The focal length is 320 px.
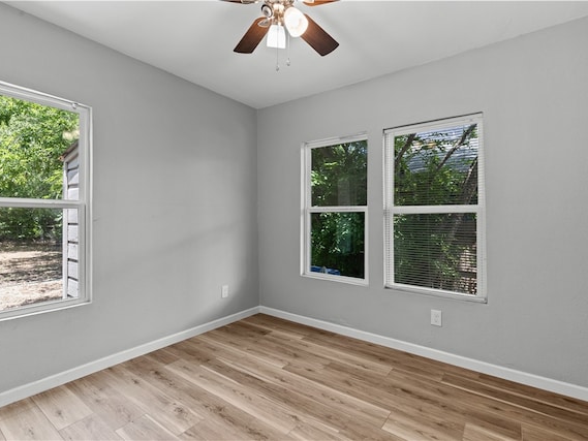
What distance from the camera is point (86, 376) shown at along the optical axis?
2352 millimetres

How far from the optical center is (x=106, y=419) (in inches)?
73.8

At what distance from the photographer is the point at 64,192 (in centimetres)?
231

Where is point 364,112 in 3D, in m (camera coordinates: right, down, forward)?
(0.67, -1.04, 3.10)

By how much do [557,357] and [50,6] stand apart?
407 centimetres

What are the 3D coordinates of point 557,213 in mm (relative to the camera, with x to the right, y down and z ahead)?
(1785, -50, 2208)

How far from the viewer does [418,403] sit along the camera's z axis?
2.08 m

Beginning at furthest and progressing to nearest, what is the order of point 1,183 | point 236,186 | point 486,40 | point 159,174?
point 236,186 > point 159,174 > point 486,40 > point 1,183

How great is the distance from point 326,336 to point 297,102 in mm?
2504

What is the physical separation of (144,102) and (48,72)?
2.26 ft

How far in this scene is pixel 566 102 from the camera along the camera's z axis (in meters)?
2.18

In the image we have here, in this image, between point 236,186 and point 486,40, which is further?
point 236,186

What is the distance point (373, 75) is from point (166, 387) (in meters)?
3.07

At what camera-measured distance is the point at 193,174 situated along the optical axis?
3166 mm

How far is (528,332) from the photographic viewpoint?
7.58 feet

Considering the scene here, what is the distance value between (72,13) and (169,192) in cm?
143

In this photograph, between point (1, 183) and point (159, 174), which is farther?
point (159, 174)

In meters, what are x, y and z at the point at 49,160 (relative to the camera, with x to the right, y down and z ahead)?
(-1.71, -0.42, 2.24)

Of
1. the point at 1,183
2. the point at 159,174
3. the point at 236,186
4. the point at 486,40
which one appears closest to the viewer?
the point at 1,183

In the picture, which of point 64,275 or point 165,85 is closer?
point 64,275

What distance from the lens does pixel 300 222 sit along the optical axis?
3.58 meters

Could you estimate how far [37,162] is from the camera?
7.16 ft

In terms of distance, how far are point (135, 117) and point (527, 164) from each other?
10.0 feet
